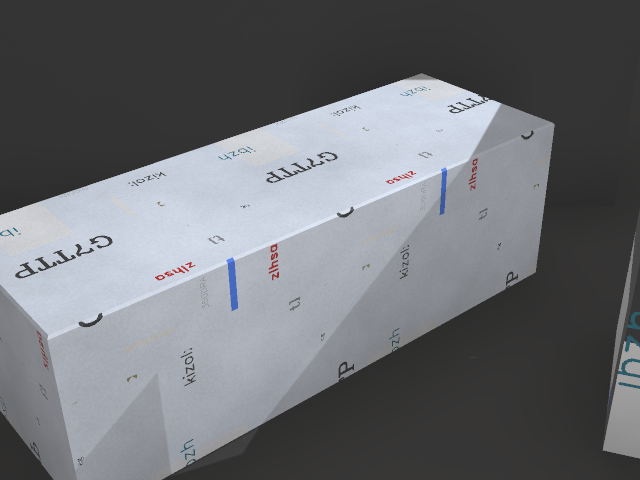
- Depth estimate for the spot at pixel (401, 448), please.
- 29.3cm
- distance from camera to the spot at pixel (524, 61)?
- 39.2cm
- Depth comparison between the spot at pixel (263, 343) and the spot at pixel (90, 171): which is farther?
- the spot at pixel (90, 171)
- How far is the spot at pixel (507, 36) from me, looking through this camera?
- 38.6cm
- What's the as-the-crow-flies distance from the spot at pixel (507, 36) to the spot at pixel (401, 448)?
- 18.8cm
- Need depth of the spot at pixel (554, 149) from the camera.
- 41.4cm
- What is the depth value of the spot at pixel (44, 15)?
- 38.5cm
